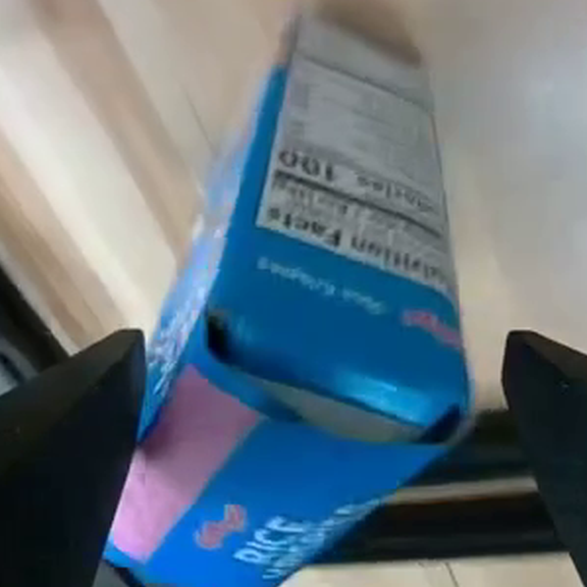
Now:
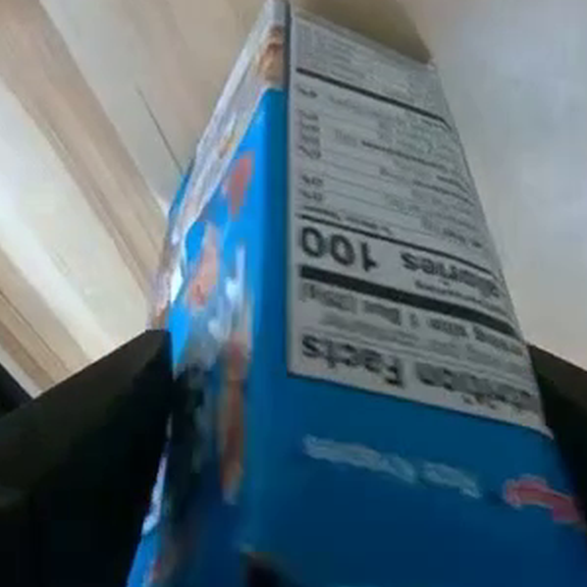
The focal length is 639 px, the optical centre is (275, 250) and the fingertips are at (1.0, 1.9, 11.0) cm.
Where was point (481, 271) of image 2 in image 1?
[422, 197]
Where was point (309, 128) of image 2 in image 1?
[302, 92]
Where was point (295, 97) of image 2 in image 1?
[295, 71]
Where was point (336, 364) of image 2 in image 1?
[291, 226]
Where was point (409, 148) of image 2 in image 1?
[383, 116]
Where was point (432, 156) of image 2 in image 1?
[402, 123]
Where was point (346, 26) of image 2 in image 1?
[353, 36]
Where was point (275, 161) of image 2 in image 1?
[271, 108]
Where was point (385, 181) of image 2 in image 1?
[356, 132]
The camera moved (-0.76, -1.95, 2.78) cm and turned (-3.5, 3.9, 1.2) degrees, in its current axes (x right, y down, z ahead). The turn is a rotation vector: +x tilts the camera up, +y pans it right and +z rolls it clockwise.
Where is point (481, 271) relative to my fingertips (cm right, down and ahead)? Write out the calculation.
Same point in image 1: (422, 197)
Lens distortion: small
With the camera's turn undone = (422, 197) rotated by (3.5, -3.9, -1.2) degrees = (376, 156)
Disparity in y = 156 - 271 = -115 px
Pixels from centre = 156 - 250 = -94 px
Depth = (focal length * move down - pixels from centre * move ahead) / disparity = (639 * (-1.95) - (-94) * 2.78) / (-115) = (-1246.05 - (-261.32)) / (-115) = -984.73 / (-115) = 8.6 cm
Right of the camera = (x - centre x) * depth / focal length = (481 - 275) * 8.6 / 639 = 2.8 cm
Down from the camera = (y - centre y) * depth / focal length = (271 - 250) * 8.6 / 639 = 0.3 cm
Offset = (right, down, depth) - fingertips = (2.8, 0.3, 8.6) - (1.0, 1.9, 11.0) = (1.8, -1.6, -2.4) cm
Between the fingers? no
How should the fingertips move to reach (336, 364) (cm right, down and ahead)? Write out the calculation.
Same point in image 1: (291, 226)
Lens distortion: small
With the camera's turn undone = (291, 226) rotated by (3.5, -3.9, -1.2) degrees = (247, 187)
Disparity in y = 187 - 364 = -177 px
Pixels from centre = 187 - 250 = -63 px
Depth = (focal length * move down - pixels from centre * move ahead) / disparity = (639 * (-1.95) - (-63) * 2.78) / (-177) = (-1246.05 - (-175.14)) / (-177) = -1070.91 / (-177) = 6.1 cm
Right of the camera = (x - centre x) * depth / focal length = (336 - 275) * 6.1 / 639 = 0.6 cm
Down from the camera = (y - centre y) * depth / focal length = (364 - 250) * 6.1 / 639 = 1.1 cm
Offset = (right, down, depth) - fingertips = (0.6, 1.1, 6.1) - (1.0, 1.9, 11.0) = (-0.4, -0.8, -4.9) cm
Between the fingers? no
